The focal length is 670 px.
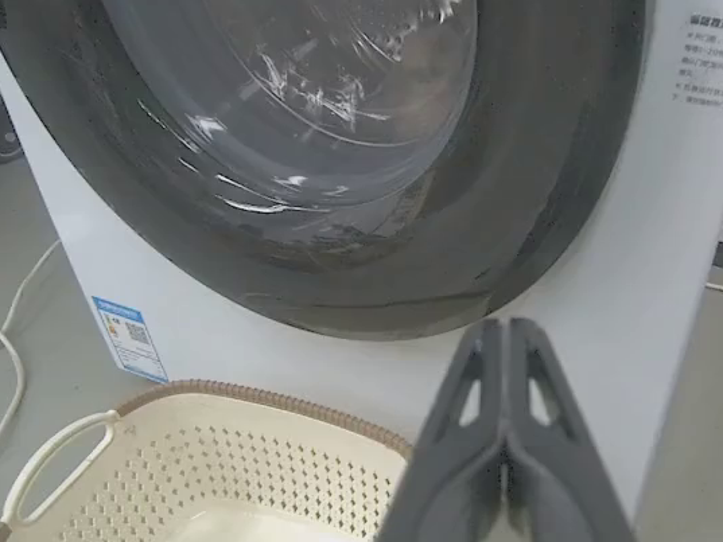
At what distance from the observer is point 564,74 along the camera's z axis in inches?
12.75

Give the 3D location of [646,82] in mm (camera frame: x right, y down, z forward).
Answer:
(155, -105, 344)

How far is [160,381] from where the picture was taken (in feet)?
2.642

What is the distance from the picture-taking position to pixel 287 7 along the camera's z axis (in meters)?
0.479

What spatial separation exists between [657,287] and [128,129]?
0.416 metres

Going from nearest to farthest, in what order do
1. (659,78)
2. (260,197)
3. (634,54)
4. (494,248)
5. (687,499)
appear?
(634,54)
(659,78)
(494,248)
(260,197)
(687,499)

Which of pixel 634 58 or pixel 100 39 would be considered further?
pixel 100 39

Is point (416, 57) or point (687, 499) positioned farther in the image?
point (687, 499)

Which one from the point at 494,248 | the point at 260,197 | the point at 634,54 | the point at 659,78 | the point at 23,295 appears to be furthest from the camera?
the point at 23,295

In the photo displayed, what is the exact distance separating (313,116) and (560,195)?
8.97 inches

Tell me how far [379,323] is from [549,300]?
5.01 inches

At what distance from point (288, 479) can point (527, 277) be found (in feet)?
1.166

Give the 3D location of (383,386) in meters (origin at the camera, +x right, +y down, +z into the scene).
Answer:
(0.019, 0.106, 0.609)

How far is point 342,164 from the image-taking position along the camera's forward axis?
519mm

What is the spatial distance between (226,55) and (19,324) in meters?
0.626

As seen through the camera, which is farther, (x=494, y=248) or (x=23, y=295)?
(x=23, y=295)

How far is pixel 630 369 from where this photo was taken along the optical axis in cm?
45.4

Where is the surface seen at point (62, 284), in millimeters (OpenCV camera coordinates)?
(-431, 21, 1052)

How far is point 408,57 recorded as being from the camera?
438 mm

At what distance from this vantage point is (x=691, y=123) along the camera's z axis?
1.124 feet

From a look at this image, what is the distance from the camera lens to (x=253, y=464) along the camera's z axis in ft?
2.136

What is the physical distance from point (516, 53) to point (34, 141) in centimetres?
48.8

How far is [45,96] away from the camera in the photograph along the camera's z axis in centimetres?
56.5
